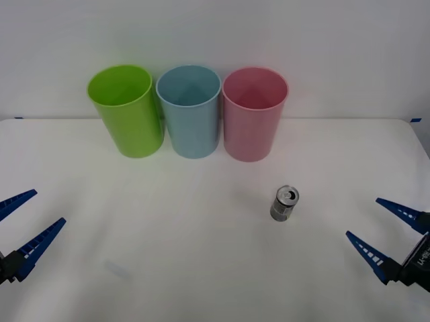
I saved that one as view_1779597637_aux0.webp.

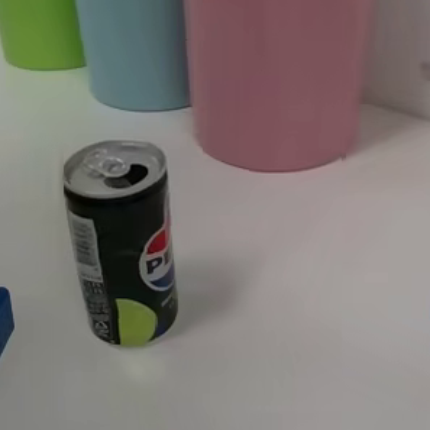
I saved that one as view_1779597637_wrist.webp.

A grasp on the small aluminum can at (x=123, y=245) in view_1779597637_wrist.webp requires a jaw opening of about 51 millimetres.
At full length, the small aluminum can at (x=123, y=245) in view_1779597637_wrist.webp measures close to 114 millimetres.
